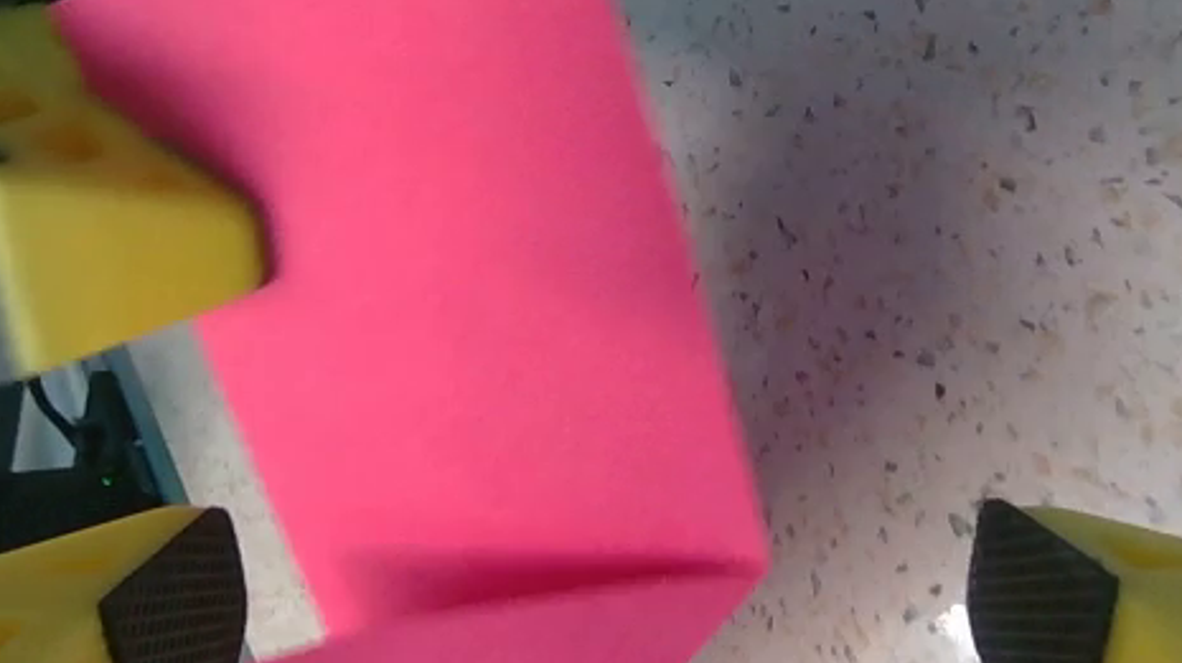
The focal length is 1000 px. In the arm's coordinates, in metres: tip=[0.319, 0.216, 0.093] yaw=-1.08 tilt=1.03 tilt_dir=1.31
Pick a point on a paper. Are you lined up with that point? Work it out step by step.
Paper: pixel (474, 379)
Going straight down, the gripper lands at: (1054, 479)
Offset right in the image ≈ -0.047 m
Offset up in the image ≈ 0.016 m
Image right, in the arm's axes = (cos(yaw), sin(yaw)) = (cos(-1.08), sin(-1.08)) = (0.471, -0.882)
Image up, in the arm's axes = (-sin(yaw), cos(yaw)) = (0.882, 0.471)
Move = offset right × image right + offset up × image up = -0.047 × (0.471, -0.882) + 0.016 × (0.882, 0.471) = (-0.008, 0.049) m
Target = tip + move = (0.319, 0.216) + (-0.008, 0.049) = (0.311, 0.265) m
Length of the move = √((-0.008)² + 0.049²) = 0.050 m
Lined up (within 0.02 m)? 0.050 ≥ 0.02, so no
